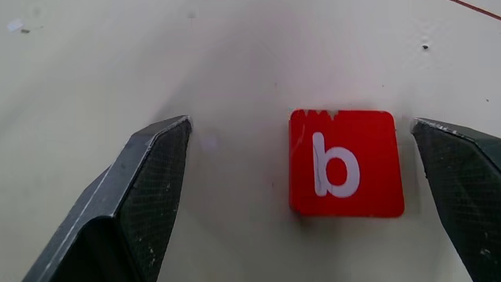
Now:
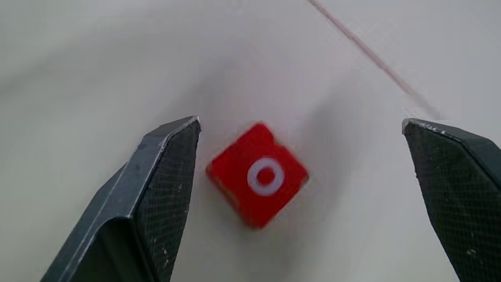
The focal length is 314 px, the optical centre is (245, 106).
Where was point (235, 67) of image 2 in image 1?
hidden
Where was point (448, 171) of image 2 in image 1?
on the gripper
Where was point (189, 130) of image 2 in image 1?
on the gripper
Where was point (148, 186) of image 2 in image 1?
on the gripper
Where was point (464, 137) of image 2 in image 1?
on the gripper
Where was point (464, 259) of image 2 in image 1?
on the gripper
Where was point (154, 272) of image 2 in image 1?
on the gripper
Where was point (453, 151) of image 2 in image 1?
on the gripper
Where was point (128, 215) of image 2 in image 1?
on the gripper
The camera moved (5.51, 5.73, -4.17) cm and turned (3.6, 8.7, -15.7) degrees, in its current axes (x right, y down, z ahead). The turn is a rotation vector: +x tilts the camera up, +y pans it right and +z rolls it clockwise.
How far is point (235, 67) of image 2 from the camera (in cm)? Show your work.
Same point in image 1: hidden, so can't triangulate
Estimated depth ≈ 14.6 cm
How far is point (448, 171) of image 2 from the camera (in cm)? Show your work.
Same point in image 1: it moves with the camera, so can't triangulate
Estimated depth ≈ 7.5 cm
